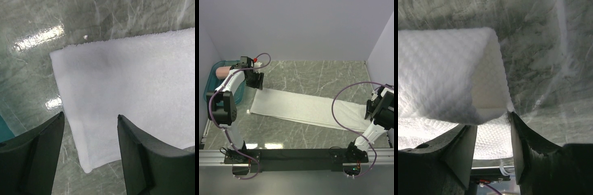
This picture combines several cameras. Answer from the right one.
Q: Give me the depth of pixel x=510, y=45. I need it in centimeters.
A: 9.1 centimeters or so.
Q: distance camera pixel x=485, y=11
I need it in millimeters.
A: It's roughly 76 millimeters from the lens.
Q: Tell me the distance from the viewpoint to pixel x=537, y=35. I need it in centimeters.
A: It's about 8.5 centimeters away.
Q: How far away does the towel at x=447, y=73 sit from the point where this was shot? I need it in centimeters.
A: 6.1 centimeters.
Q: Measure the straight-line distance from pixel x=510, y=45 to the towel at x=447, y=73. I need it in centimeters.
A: Straight line: 4.5 centimeters.
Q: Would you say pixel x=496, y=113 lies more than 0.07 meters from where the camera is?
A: Yes.
